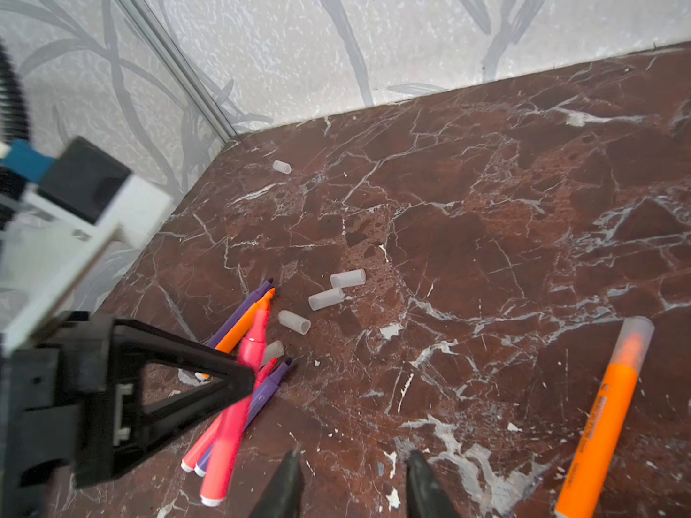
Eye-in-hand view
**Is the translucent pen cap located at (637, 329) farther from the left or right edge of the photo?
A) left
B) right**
A) left

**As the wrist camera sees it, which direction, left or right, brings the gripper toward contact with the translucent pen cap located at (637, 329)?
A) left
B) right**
B) right

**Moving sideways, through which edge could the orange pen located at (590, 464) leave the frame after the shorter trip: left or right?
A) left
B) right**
B) right

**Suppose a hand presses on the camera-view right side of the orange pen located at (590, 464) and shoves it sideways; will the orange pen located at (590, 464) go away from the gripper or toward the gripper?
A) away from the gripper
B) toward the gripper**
B) toward the gripper

